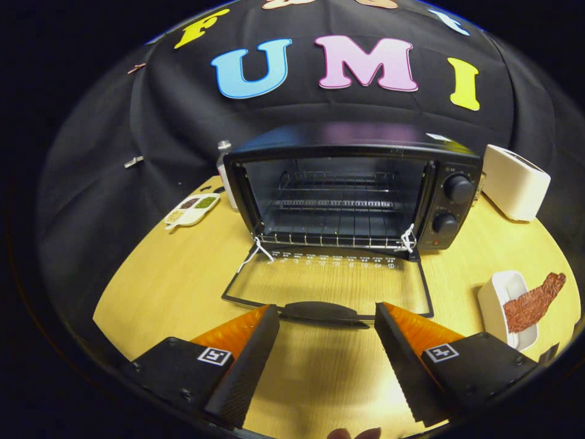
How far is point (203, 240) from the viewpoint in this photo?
431 mm

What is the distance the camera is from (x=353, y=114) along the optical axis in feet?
1.920

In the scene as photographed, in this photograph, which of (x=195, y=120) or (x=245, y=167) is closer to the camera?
(x=245, y=167)

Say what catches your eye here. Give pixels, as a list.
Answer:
- white dish (498, 304)
- black toaster oven (350, 182)
- white toaster (515, 182)
- pale bottle (225, 171)

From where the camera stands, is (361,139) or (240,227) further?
(240,227)

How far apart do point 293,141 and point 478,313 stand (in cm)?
37.5

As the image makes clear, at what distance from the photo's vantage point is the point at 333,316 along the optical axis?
21.3cm

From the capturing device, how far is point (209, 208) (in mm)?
521

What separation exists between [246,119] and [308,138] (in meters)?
0.567

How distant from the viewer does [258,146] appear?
0.784ft

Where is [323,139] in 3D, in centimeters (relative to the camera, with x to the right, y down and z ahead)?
(3.4, -11.3, 22.4)

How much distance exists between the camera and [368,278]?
262mm

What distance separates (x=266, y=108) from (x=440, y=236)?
708 millimetres

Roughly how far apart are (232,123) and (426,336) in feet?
2.774

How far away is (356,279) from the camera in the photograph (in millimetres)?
267

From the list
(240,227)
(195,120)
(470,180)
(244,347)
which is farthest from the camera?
(195,120)

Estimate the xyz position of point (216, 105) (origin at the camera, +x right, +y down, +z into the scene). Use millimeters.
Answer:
(-322, -512, 622)

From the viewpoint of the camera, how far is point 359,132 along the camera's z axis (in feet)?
0.825
